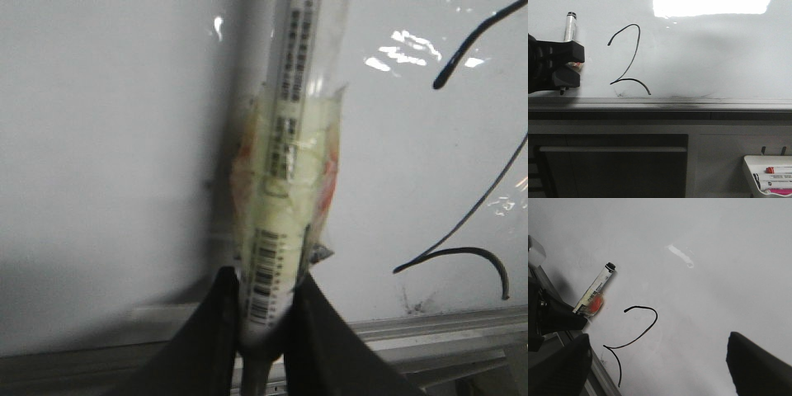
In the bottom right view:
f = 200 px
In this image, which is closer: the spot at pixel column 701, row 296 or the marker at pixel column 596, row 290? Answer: spot at pixel column 701, row 296
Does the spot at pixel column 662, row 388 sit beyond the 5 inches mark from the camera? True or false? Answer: True.
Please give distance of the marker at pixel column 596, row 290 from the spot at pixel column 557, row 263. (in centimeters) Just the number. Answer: 15.9
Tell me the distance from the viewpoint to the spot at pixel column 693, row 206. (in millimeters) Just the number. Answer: 278
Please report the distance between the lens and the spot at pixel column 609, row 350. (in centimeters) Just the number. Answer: 32.5
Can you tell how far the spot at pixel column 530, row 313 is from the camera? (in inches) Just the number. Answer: 9.8
